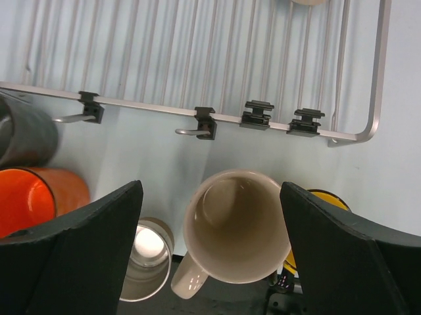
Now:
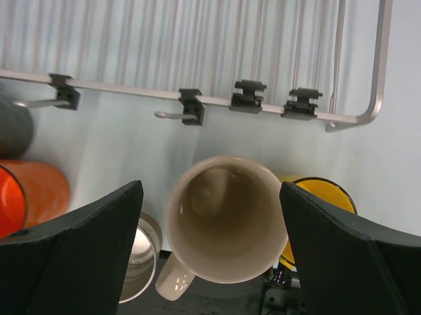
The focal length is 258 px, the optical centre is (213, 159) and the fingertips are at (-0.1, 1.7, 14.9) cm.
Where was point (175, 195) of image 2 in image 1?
[192, 203]
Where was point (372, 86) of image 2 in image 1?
[370, 107]
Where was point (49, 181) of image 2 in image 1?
[72, 187]
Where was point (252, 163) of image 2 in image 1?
[260, 176]
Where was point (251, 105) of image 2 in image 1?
[260, 123]
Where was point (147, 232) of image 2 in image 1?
[163, 237]
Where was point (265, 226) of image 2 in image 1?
[270, 233]
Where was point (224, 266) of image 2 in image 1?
[234, 268]
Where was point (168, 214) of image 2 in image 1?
[186, 221]
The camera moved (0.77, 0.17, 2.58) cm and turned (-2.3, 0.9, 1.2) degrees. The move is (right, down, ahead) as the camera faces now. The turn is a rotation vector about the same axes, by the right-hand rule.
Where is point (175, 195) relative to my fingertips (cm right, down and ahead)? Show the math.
Match in image 1: (192, 203)
Lens distortion: small
Without the rotation = (192, 203) rotated by (2.3, -0.9, -1.2) degrees = (189, 193)
Shift in x = 189 - 175 = 14 px
Pixels from centre = 189 - 213 = -24 px
Depth = (focal length * move right - pixels from centre * move ahead) / shift = (258 * 0.77 - (-24) * 2.58) / 14 = (198.66 - (-61.92)) / 14 = 260.58 / 14 = 18.6 cm
Right of the camera = (x - centre x) * depth / focal length = (175 - 213) * 18.6 / 258 = -2.7 cm
Down from the camera = (y - centre y) * depth / focal length = (195 - 159) * 18.6 / 258 = 2.6 cm
Offset = (right, down, depth) - fingertips = (-2.7, 2.6, 18.6) - (-0.1, 1.7, 14.9) = (-2.6, 0.9, 3.7) cm
Between the fingers? no
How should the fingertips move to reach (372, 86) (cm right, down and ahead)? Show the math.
Match in image 1: (370, 107)
Lens distortion: small
Without the rotation = (370, 107) rotated by (2.3, -0.9, -1.2) degrees = (365, 93)
Shift in x = 365 - 372 = -7 px, too small to triangulate
Depth by eye ≈ 24.2 cm
Right of the camera ≈ 15.1 cm
Down from the camera ≈ -7.0 cm
Offset = (right, down, depth) - fingertips = (15.1, -7.0, 24.2) - (-0.1, 1.7, 14.9) = (15.2, -8.7, 9.3) cm
Between the fingers? no
